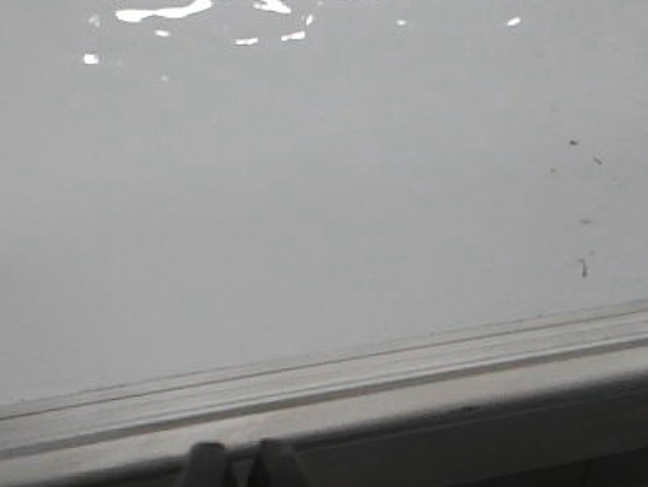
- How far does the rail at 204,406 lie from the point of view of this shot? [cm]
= 18
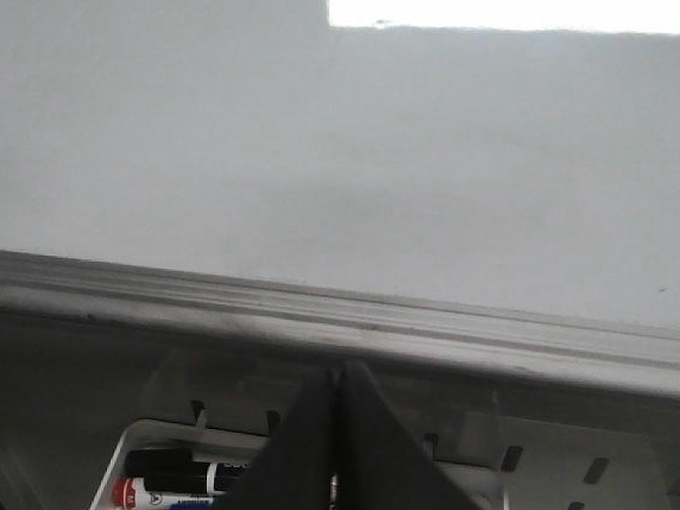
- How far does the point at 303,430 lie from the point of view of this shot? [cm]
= 9
